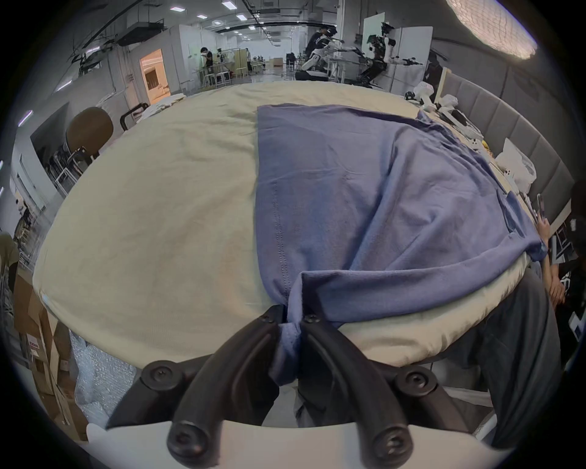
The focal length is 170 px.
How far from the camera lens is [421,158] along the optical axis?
0.728 ft

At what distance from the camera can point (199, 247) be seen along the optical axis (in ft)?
0.439

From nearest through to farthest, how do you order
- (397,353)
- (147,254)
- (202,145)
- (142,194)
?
(397,353), (147,254), (142,194), (202,145)

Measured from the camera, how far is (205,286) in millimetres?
118

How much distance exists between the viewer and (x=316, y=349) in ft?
0.215

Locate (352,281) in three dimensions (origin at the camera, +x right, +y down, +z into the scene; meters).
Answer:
(0.041, 0.032, 0.112)

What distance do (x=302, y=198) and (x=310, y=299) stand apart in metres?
0.094

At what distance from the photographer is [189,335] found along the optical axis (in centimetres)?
9.7

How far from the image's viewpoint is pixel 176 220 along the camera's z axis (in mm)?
145

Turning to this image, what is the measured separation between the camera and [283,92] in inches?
17.93

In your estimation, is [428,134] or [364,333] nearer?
[364,333]

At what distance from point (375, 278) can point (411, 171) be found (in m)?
0.186

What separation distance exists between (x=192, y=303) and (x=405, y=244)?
192mm

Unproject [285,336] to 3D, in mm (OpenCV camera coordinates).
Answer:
(-4, 51, 78)

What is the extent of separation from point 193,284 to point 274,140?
206 millimetres

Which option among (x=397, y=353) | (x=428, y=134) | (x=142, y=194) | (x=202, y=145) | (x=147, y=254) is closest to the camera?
(x=397, y=353)

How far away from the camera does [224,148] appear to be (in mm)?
217

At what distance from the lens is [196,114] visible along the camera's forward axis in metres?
0.353

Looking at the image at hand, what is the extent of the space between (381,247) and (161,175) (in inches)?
11.32

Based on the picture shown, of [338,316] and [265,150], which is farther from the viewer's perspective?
[265,150]

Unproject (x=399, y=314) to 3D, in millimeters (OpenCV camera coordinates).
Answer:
(86, 64, 113)

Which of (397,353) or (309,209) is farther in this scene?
(309,209)

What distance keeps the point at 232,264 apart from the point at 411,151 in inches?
12.24
